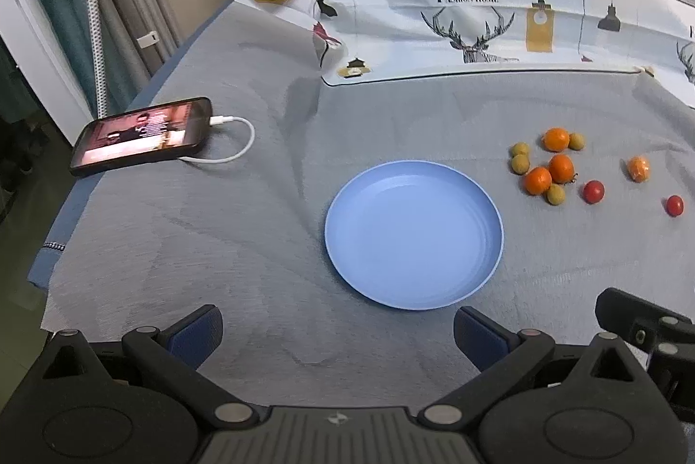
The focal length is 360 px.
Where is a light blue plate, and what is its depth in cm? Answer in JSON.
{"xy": [412, 234], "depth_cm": 39.9}
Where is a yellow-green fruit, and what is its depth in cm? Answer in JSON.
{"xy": [519, 164], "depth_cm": 43.3}
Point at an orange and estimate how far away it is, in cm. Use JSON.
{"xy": [537, 180], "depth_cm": 40.1}
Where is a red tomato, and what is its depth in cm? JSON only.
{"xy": [594, 190], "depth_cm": 38.3}
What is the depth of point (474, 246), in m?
0.374
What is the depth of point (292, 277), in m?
0.337
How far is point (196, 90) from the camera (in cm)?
36.3
